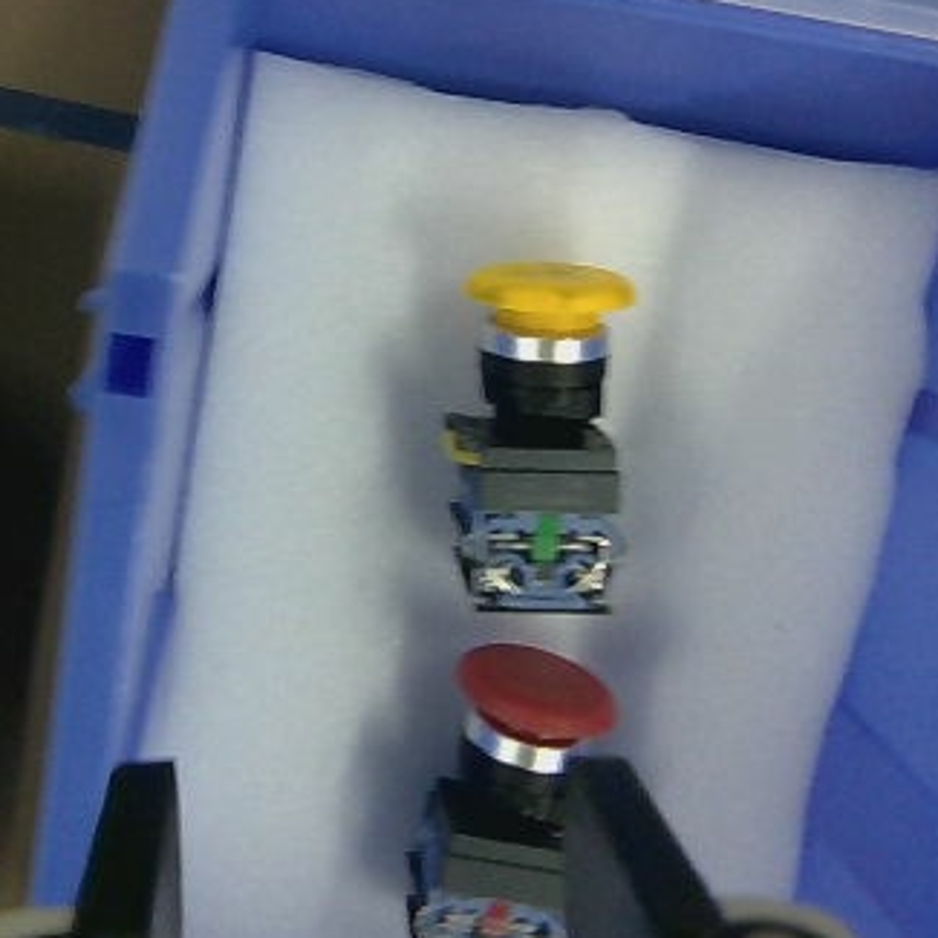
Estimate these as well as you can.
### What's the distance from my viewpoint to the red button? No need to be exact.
32 centimetres

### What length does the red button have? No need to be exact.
4 centimetres

